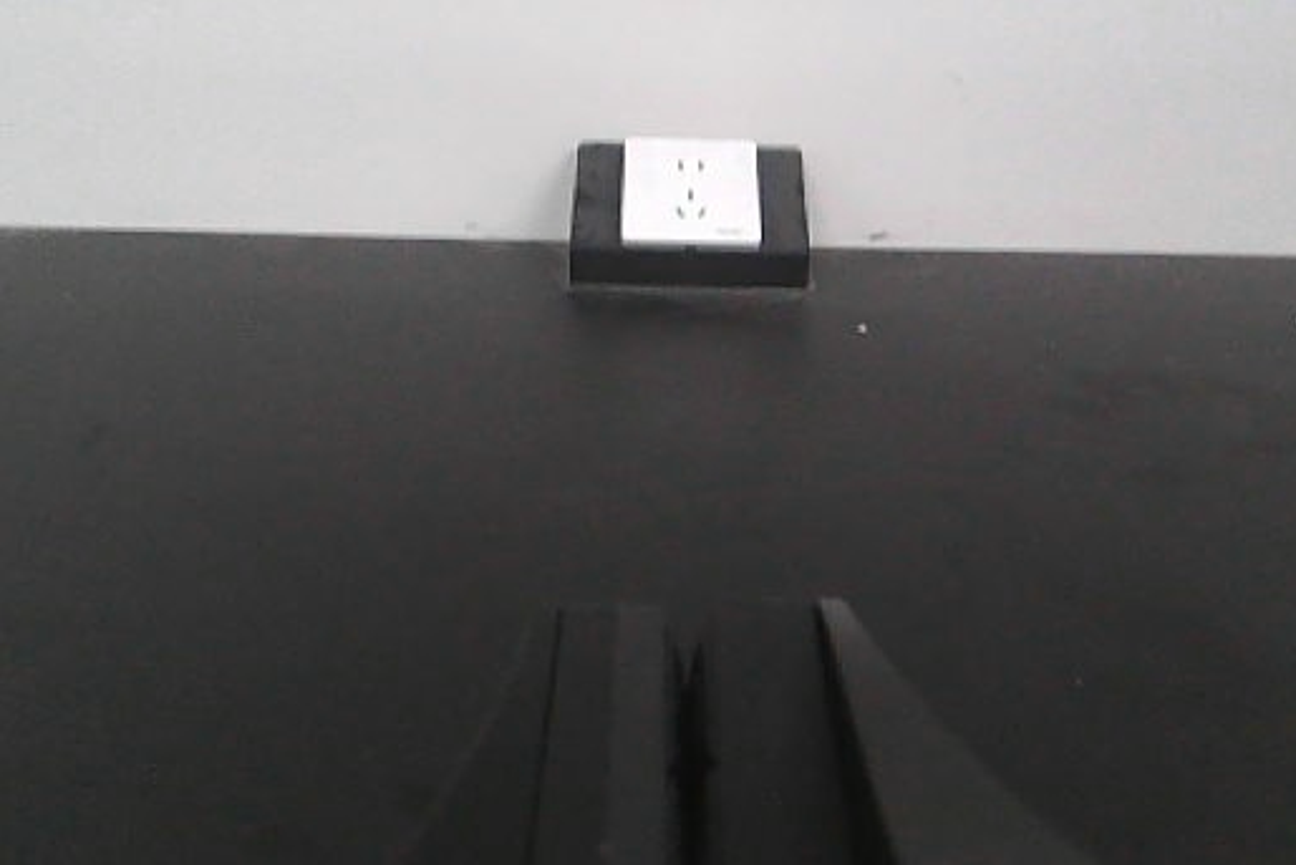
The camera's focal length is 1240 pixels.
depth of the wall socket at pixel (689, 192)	30.5 inches.
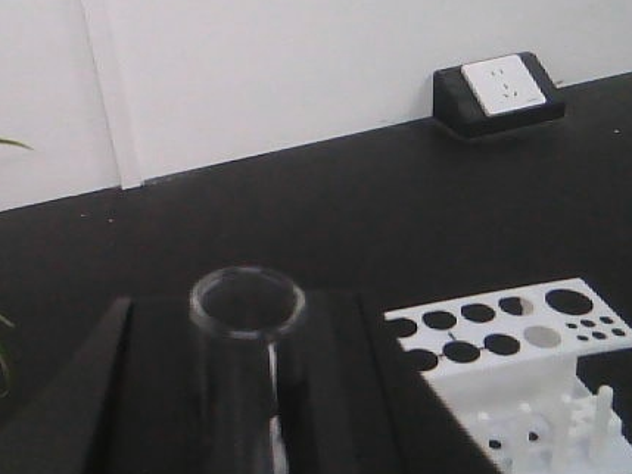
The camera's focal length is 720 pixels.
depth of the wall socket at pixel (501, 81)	38.8 inches.
